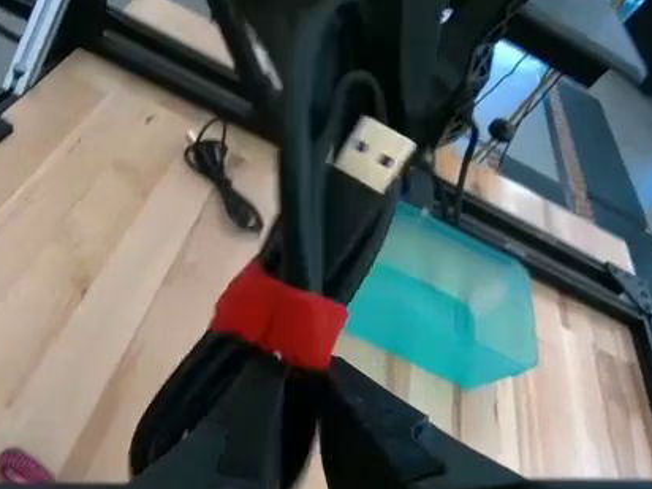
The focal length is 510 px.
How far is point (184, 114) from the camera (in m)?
0.547
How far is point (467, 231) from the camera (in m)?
0.593
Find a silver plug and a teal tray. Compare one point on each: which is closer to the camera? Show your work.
Silver plug: at (372, 151), depth ≈ 10.3 cm
Teal tray: at (456, 307), depth ≈ 53.0 cm
Comparison: 10.3 < 53.0
Closer: silver plug
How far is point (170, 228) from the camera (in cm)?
45.2
